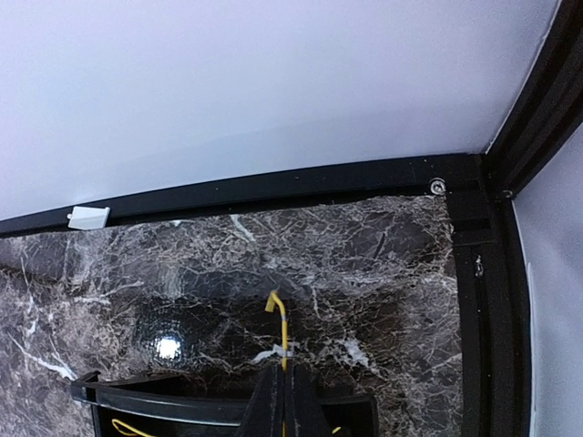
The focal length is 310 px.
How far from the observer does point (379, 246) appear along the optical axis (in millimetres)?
182

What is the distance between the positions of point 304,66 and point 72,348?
0.276m

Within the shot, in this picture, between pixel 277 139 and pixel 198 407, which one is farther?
pixel 277 139

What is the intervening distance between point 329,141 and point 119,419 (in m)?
0.220

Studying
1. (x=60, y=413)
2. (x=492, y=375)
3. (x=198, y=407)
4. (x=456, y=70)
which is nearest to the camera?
(x=198, y=407)

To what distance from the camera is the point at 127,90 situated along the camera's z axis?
14.9 centimetres

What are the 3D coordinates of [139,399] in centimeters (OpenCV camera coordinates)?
(-6.0, 7.5, 10.6)

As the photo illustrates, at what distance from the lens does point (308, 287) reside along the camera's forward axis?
185mm

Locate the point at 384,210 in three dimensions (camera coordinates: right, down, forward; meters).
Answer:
(0.064, -0.005, 0.189)

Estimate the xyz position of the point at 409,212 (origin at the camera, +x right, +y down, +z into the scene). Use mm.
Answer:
(79, -4, 184)

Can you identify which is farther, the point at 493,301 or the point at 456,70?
the point at 493,301

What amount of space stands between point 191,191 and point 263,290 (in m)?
0.111

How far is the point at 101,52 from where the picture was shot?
0.121 metres

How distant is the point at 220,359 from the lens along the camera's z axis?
18.1cm

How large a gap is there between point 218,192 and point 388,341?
6.53 inches

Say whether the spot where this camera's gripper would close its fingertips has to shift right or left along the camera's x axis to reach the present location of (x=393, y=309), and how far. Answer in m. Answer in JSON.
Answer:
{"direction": "right", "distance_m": 0.064}

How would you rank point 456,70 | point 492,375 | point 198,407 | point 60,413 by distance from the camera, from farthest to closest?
point 60,413 → point 492,375 → point 456,70 → point 198,407

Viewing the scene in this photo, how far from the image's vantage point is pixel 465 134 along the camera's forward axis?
0.608 feet

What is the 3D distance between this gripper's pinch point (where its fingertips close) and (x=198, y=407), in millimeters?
38

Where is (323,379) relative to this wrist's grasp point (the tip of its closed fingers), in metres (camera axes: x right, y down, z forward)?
(0.023, 0.041, 0.070)

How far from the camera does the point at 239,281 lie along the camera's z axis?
0.196 m

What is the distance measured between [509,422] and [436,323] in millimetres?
111

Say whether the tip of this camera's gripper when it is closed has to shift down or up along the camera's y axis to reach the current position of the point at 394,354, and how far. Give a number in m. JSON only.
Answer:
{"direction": "down", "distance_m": 0.025}

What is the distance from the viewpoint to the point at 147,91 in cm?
15.1

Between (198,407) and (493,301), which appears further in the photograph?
(493,301)

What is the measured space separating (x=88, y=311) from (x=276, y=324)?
0.162 m

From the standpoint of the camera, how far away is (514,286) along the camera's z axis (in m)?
0.184
